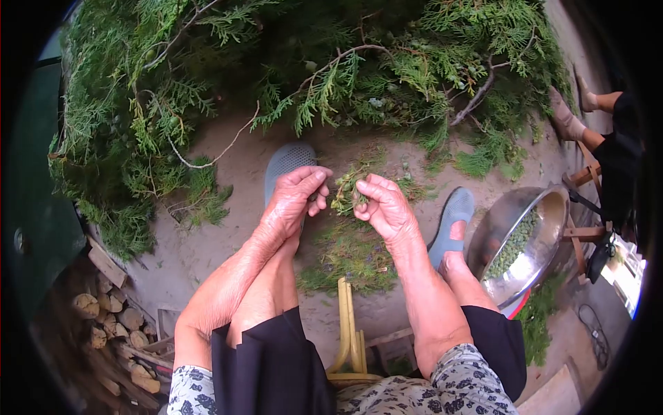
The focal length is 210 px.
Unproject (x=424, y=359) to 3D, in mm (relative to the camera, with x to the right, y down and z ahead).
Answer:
(147, 232, 234)

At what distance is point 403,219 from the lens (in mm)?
293

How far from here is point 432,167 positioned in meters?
0.413

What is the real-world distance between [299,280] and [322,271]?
0.241 ft

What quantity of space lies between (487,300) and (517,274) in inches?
18.83

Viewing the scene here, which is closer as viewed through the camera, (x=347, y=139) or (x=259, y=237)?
(x=259, y=237)

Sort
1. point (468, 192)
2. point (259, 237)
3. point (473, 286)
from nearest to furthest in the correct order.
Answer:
1. point (259, 237)
2. point (473, 286)
3. point (468, 192)

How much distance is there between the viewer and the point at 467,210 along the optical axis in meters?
0.427

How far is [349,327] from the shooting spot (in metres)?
0.402

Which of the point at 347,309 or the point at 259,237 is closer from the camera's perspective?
the point at 259,237

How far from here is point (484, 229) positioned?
0.461 metres

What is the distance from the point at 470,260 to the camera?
48.9 centimetres

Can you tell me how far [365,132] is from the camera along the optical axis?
376mm

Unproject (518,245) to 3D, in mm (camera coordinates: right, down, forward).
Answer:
(661, 134, 502)

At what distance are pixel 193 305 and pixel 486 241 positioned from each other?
24.89 inches

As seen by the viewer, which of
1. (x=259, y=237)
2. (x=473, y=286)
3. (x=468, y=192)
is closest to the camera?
(x=259, y=237)

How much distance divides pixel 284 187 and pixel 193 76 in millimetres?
203

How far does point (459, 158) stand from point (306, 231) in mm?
387

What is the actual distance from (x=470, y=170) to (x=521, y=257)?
518 mm

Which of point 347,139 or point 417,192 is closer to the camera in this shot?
point 347,139

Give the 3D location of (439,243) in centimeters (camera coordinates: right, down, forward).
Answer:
(27.2, 9.0, 45.6)

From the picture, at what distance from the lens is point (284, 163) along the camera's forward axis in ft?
1.219

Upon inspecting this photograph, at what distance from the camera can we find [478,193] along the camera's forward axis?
44.4 cm
